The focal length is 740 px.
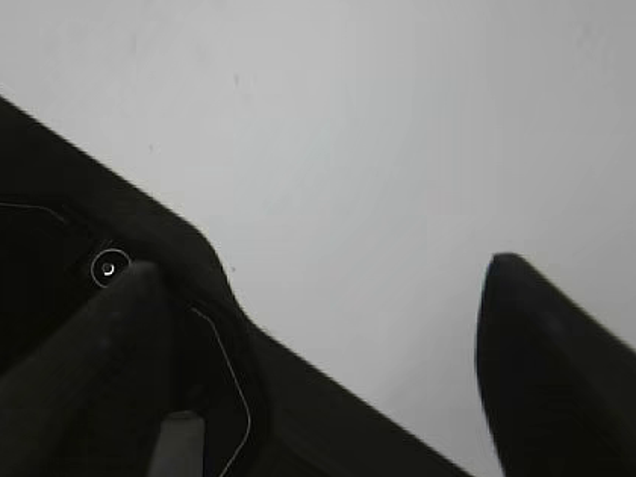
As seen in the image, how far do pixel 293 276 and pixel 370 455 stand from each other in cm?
94.0

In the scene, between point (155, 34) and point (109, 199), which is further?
point (109, 199)

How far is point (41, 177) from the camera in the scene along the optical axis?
3.602 ft

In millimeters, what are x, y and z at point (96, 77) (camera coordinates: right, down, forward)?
(-118, -86, 393)

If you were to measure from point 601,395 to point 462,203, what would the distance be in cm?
31.4

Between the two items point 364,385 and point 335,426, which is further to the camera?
point 335,426

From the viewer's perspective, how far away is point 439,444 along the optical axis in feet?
1.273

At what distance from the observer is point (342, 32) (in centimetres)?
39.4

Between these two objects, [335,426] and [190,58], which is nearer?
[190,58]

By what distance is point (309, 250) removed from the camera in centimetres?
39.0

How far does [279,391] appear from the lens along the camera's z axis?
4.043 ft

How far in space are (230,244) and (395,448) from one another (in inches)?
37.38

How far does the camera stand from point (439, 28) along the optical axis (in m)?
0.394

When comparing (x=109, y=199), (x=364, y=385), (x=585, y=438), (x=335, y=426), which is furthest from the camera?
(x=335, y=426)

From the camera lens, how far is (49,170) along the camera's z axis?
1.098 meters

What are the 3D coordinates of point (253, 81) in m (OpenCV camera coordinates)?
(-0.035, -0.084, 0.393)

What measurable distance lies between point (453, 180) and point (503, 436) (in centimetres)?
28.7

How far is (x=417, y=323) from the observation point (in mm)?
389

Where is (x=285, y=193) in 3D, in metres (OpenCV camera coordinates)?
(-0.017, -0.024, 0.391)

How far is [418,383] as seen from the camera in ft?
1.273

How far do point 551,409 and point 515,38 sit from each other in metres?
0.336

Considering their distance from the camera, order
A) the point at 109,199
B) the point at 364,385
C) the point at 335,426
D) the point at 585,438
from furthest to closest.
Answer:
the point at 335,426 > the point at 109,199 > the point at 364,385 > the point at 585,438

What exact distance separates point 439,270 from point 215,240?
118 mm
